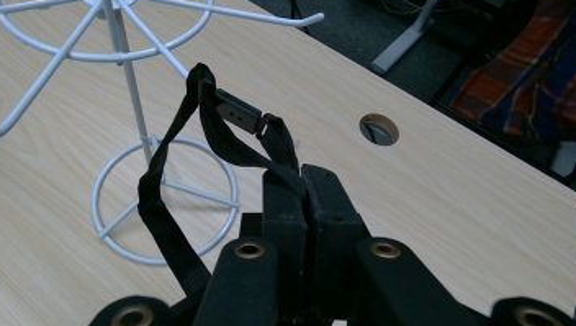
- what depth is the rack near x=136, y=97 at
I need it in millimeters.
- 236 millimeters, roughly.
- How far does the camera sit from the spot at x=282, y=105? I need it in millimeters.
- The spot at x=282, y=105 sits about 429 millimeters away.
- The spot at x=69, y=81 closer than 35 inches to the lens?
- yes
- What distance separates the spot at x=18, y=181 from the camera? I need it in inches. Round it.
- It's 13 inches away.
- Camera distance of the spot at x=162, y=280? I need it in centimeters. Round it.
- Depth: 30 centimeters.
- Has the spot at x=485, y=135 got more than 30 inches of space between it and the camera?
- yes
